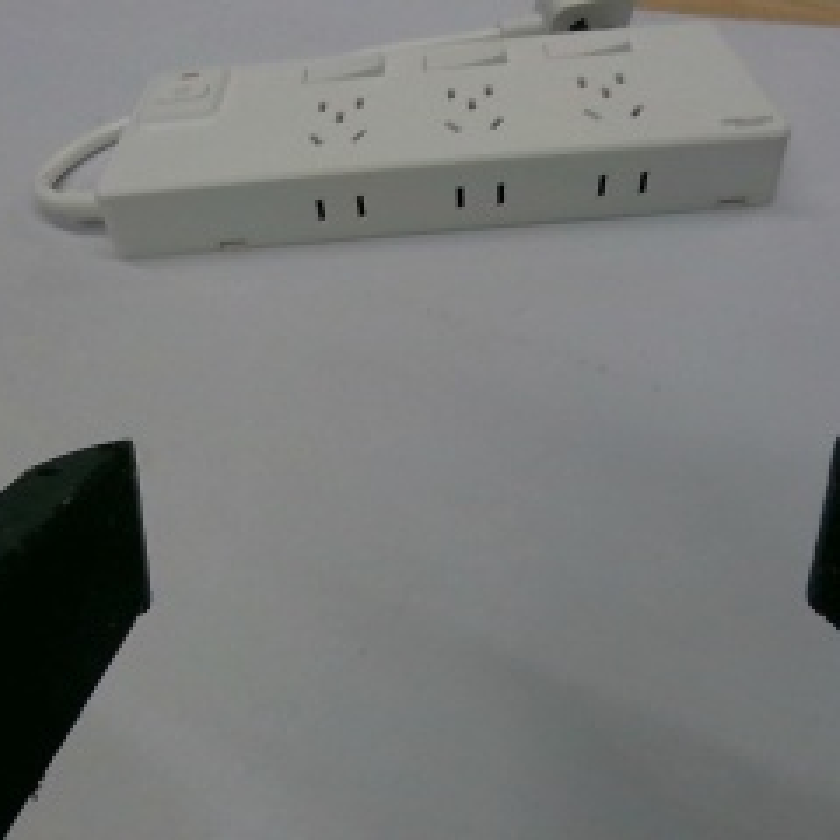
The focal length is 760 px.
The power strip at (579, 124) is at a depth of 9 inches.
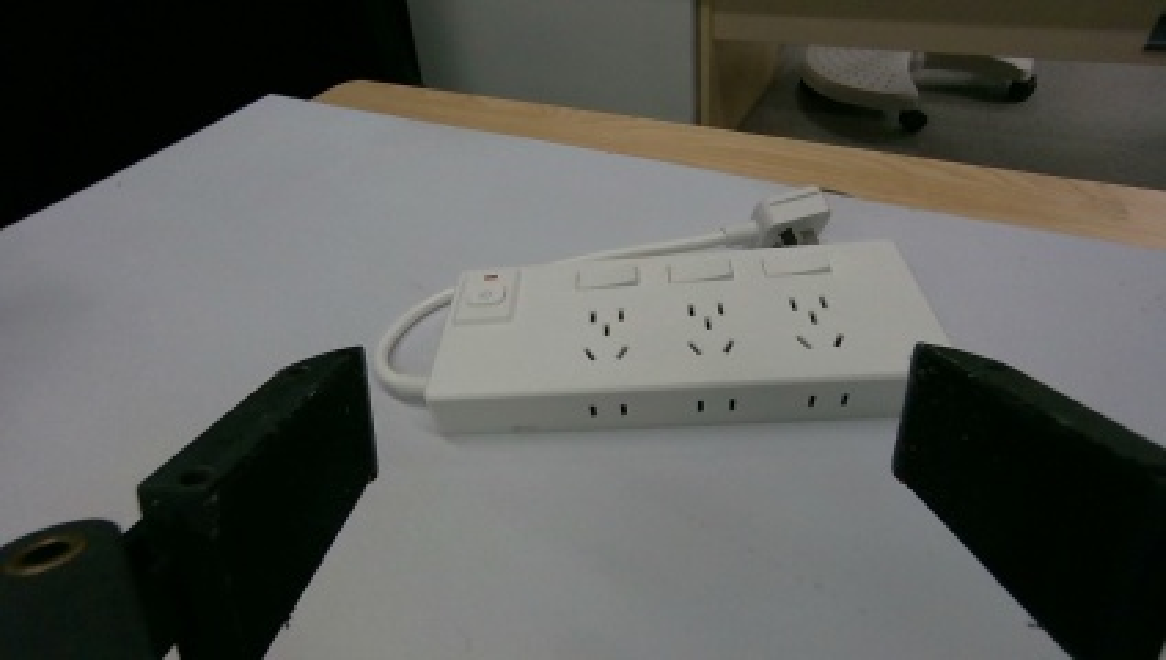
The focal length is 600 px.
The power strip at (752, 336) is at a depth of 10 inches.
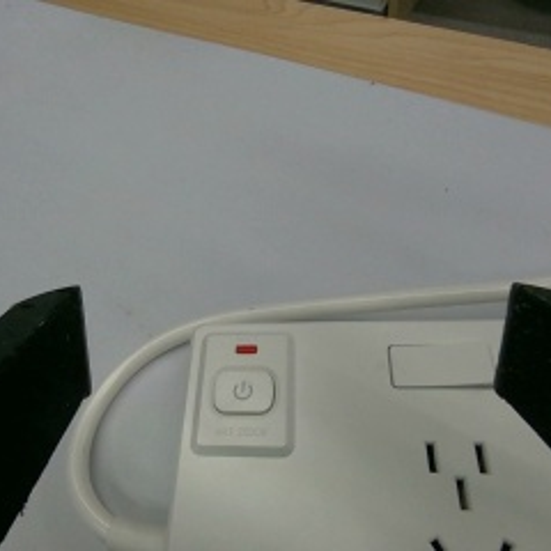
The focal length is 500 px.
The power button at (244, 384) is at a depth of 6 inches.
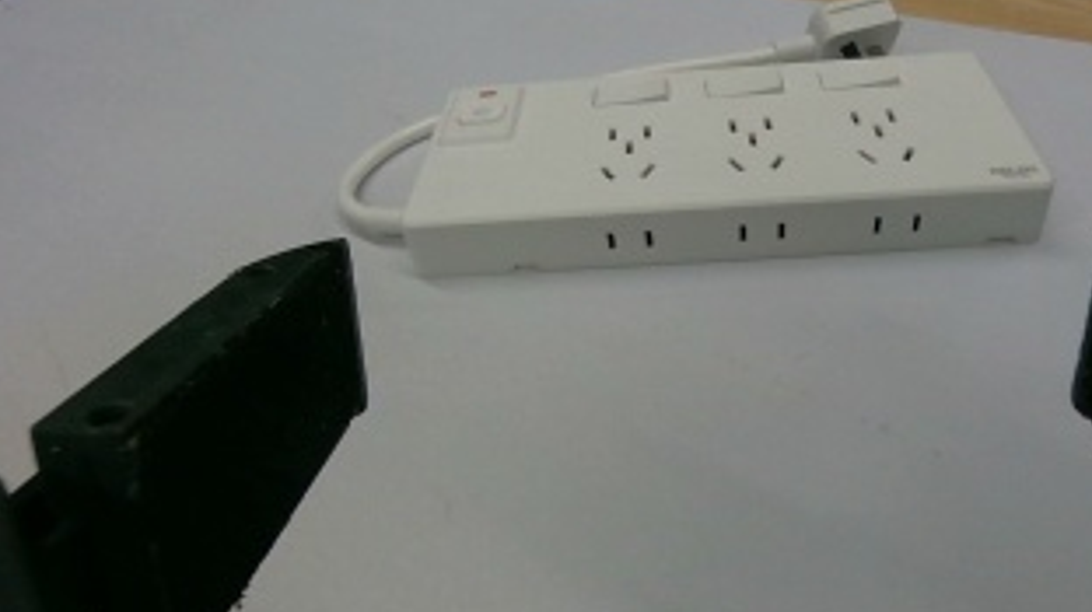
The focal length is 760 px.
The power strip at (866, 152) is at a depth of 10 inches.
